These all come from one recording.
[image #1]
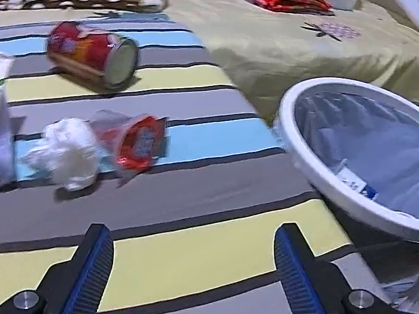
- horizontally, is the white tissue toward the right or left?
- left
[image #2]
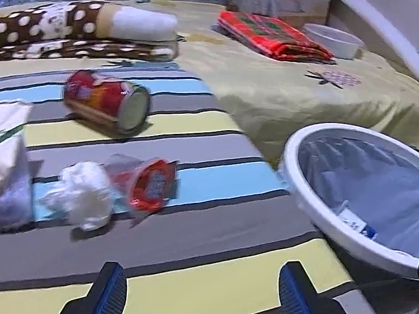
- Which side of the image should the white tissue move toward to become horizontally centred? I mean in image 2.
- right
